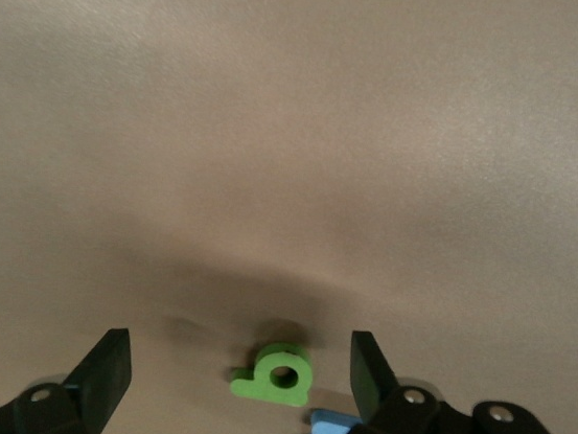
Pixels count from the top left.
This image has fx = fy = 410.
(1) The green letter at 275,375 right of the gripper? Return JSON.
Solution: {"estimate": true}
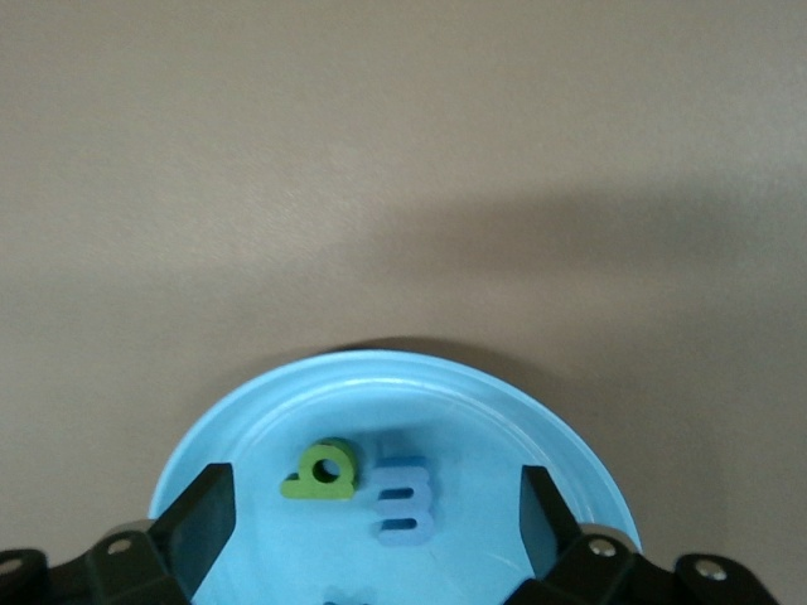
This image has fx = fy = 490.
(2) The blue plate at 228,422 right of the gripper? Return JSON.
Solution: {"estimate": false}
